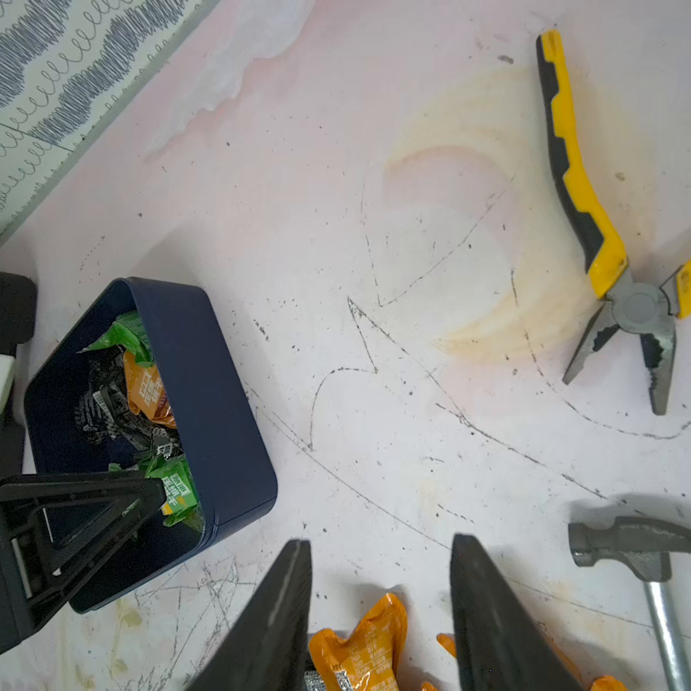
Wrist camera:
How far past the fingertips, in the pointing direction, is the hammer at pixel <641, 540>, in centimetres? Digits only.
5.2

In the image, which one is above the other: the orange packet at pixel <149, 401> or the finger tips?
The orange packet at pixel <149, 401>.

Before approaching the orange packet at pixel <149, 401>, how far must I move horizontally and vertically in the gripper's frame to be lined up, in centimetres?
left 16.2 / down 7.1

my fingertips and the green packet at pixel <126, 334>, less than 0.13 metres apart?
No.

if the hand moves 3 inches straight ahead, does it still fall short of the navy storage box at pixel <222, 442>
Yes.

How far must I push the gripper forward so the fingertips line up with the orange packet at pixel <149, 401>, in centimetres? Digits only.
16.3

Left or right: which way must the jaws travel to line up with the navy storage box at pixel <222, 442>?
left

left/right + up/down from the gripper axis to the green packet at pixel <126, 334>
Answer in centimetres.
left 18.1 / down 3.4

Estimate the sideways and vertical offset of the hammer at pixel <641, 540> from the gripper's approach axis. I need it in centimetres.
right 11.4 / down 6.0

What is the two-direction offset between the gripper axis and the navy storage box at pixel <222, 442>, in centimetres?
left 10.4 / down 8.5

